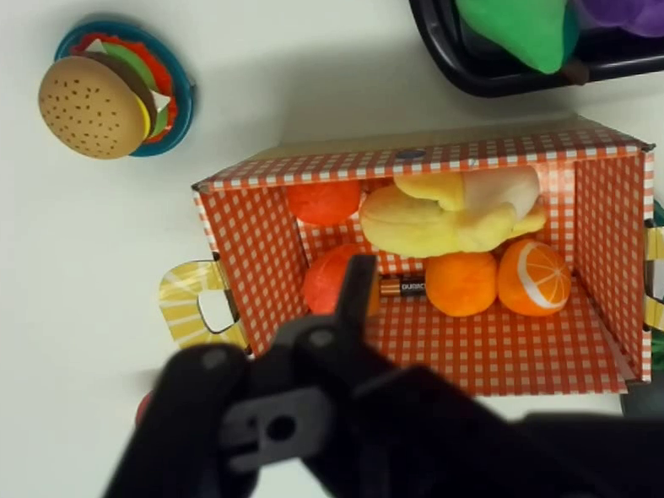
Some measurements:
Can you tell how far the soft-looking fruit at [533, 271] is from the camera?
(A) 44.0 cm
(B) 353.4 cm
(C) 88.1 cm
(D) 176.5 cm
(A)
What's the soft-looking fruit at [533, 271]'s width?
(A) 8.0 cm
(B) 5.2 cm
(B)
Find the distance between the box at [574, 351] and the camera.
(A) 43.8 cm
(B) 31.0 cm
(A)
